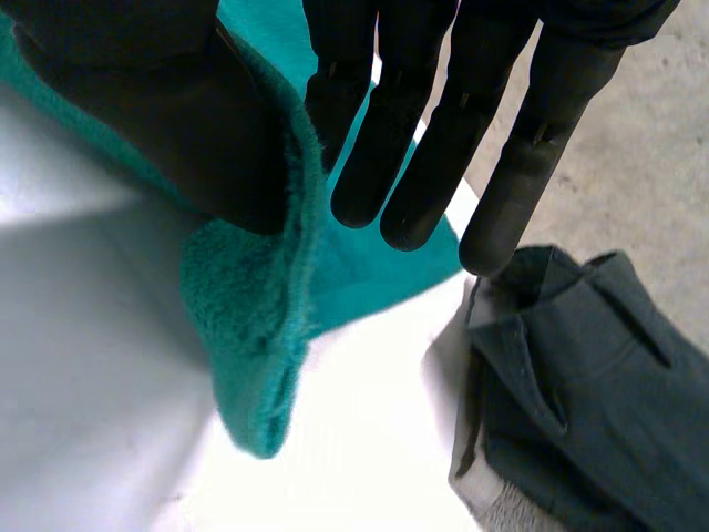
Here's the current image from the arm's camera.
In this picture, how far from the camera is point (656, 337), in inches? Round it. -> 8 in, roughly.
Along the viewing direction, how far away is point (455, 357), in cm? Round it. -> 30 cm, roughly.
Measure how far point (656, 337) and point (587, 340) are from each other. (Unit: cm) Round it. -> That's roughly 4 cm.
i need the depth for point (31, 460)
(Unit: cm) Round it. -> Around 11 cm.
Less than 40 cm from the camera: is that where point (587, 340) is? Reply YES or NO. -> YES.
